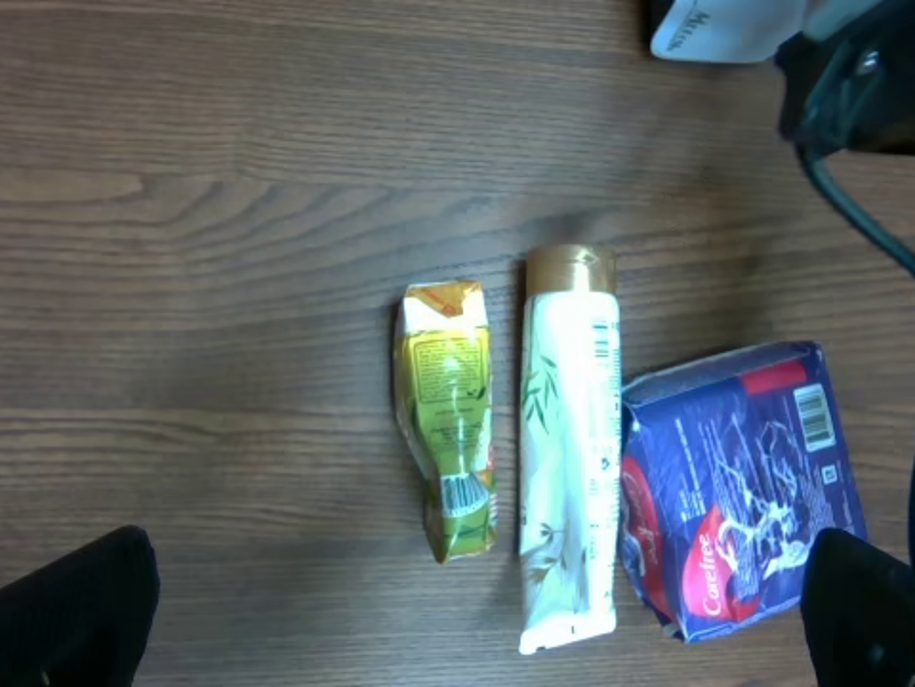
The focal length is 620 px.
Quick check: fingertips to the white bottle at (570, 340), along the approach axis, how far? The white bottle at (570, 340) is 20.7 centimetres ahead.
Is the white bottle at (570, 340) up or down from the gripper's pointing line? Shift down.
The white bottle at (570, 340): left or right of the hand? Right, judging by the image.
